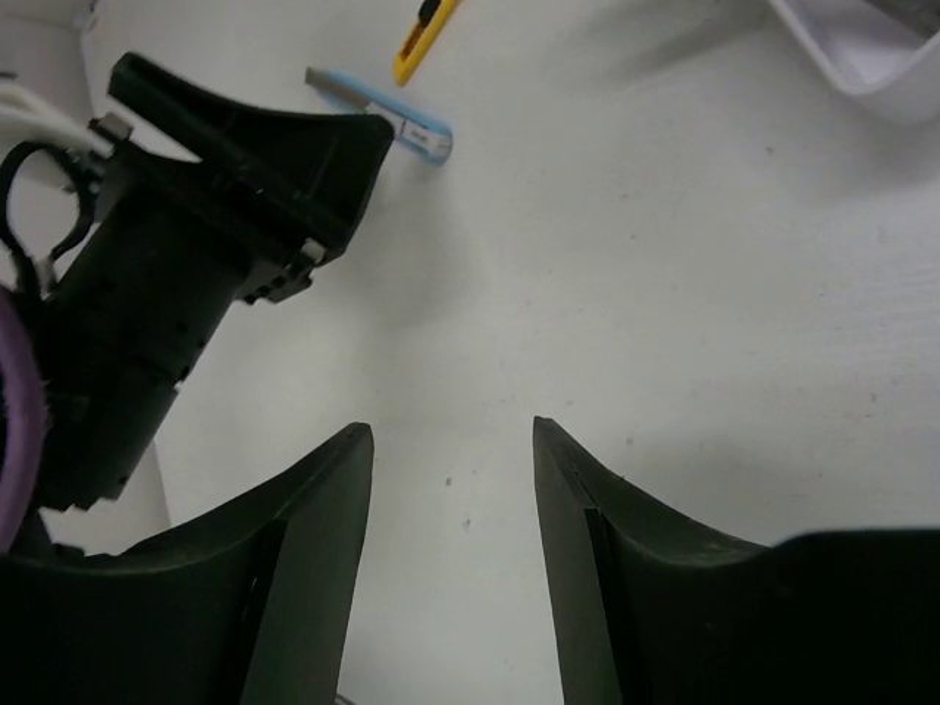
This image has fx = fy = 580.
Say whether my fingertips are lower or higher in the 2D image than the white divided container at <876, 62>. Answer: lower
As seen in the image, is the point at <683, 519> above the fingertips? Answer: no
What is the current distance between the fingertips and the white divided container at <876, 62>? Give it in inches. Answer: 6.8 in
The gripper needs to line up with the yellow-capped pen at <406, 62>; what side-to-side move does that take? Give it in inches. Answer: left by 1.2 in
